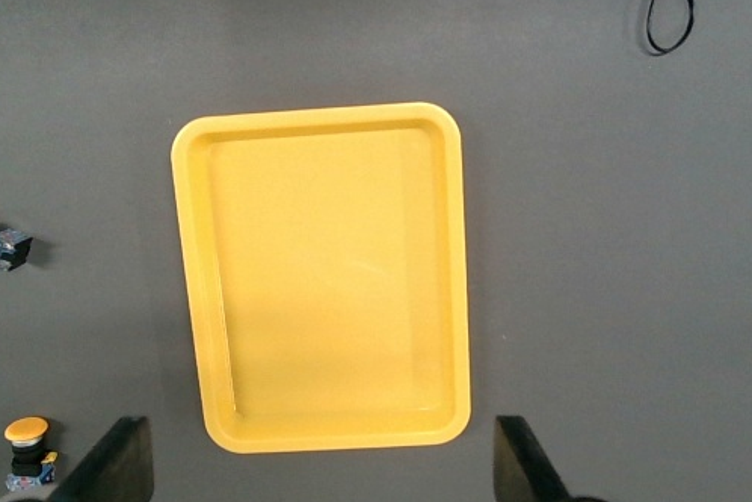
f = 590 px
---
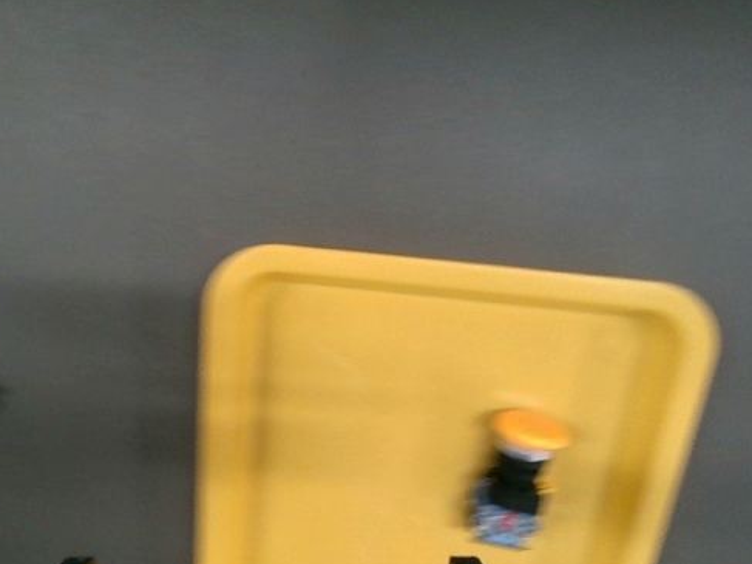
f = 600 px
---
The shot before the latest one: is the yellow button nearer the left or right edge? left
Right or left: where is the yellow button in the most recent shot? right
